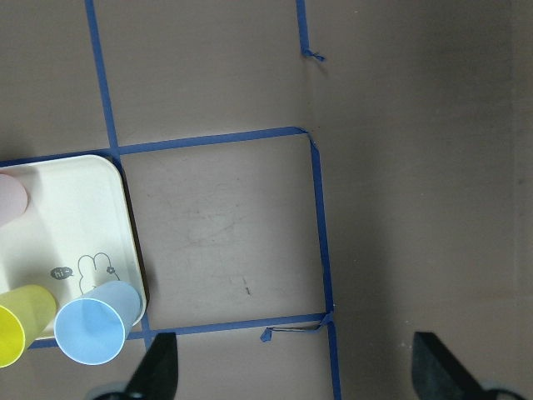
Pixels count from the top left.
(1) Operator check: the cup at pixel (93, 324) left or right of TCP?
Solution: left
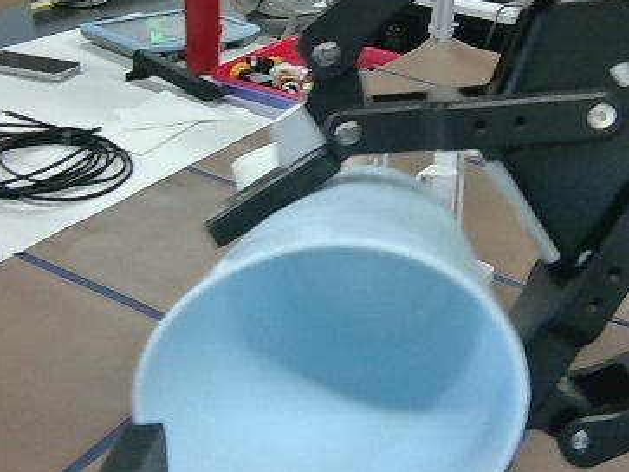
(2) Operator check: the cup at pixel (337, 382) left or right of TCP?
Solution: left
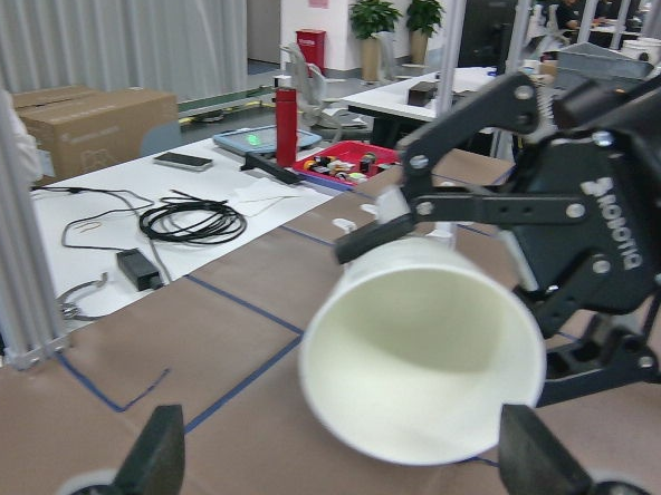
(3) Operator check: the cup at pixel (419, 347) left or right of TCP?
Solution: right
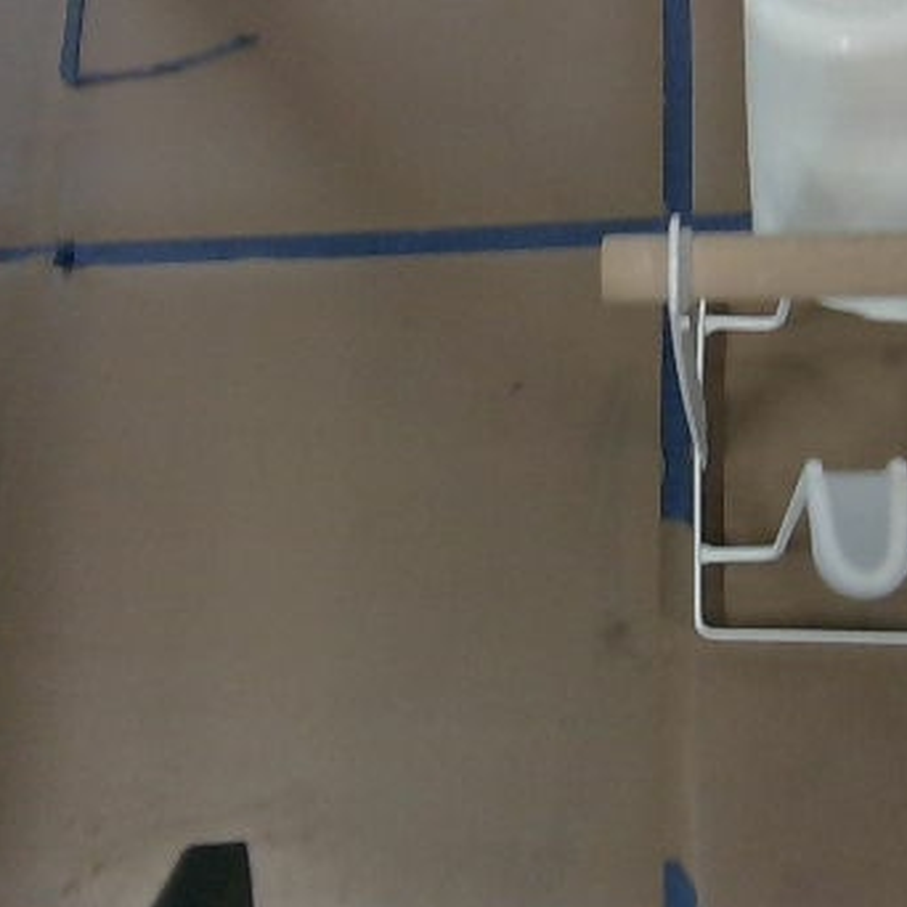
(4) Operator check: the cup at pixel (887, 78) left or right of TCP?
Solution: right
